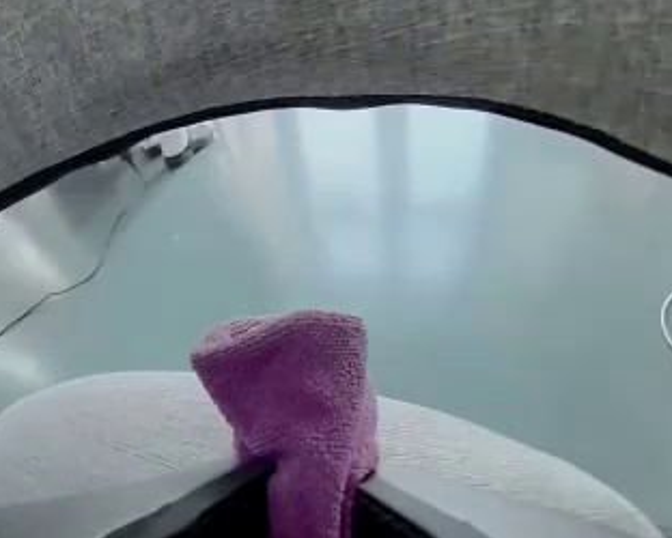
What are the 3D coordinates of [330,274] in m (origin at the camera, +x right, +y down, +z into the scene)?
(-0.012, 0.012, 0.739)

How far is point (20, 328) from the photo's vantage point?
793mm

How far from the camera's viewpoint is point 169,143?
1248mm

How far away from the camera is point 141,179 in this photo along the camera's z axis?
1.273 metres

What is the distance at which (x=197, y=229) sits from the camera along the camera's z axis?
3.094ft

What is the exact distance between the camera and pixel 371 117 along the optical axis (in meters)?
1.250

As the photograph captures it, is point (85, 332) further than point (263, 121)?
No

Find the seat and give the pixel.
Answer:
[85,405]

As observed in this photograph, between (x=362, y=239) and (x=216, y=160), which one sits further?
(x=216, y=160)

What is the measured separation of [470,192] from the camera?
860mm

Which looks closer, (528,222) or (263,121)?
(528,222)

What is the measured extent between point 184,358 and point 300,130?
3.278ft

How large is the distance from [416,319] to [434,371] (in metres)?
0.112

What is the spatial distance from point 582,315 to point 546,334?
4.02 inches

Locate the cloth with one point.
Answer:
(296, 442)

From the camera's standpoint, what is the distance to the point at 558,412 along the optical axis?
462 mm

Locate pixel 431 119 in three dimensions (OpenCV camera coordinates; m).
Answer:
(0.365, -0.567, 1.170)

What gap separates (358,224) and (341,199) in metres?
0.125

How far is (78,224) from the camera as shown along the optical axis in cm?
114.0
